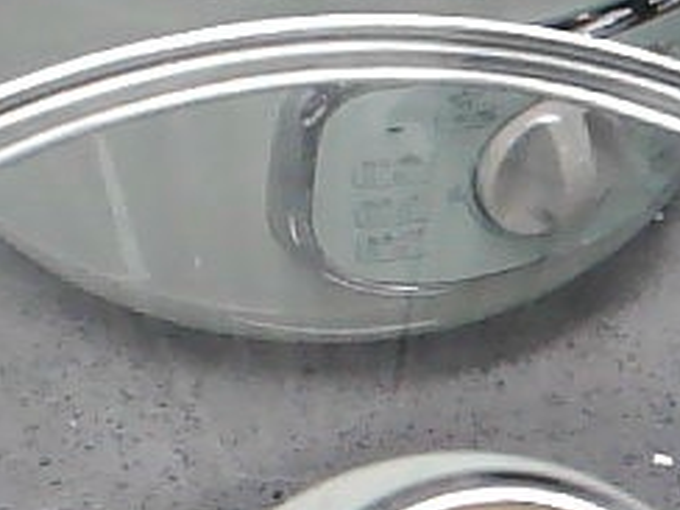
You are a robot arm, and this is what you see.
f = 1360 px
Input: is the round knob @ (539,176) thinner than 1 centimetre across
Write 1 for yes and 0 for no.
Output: 0
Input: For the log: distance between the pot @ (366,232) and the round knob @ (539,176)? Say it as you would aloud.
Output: four centimetres
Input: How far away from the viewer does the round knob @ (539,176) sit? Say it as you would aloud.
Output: thirty-two centimetres
